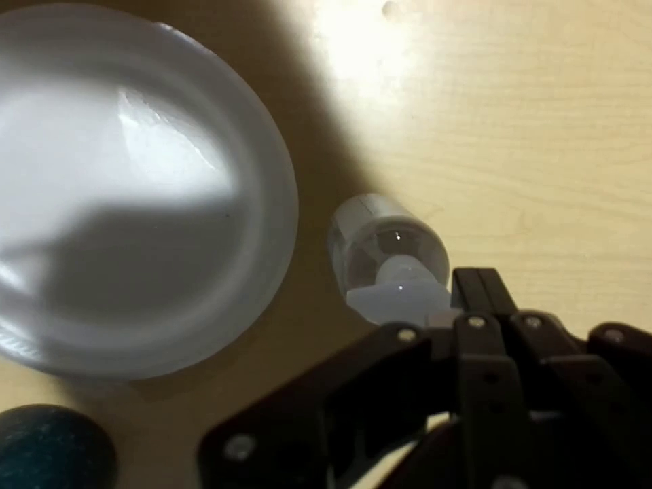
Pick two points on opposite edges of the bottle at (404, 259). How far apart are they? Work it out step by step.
True size ≈ 6.2 cm
Edge pixels: (331, 261), (447, 259)
Size in the image = √((447 − 331)² + (261 − 259)²) = 116 px
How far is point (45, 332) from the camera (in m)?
0.306
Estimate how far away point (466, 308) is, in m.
0.140
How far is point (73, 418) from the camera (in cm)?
32.0
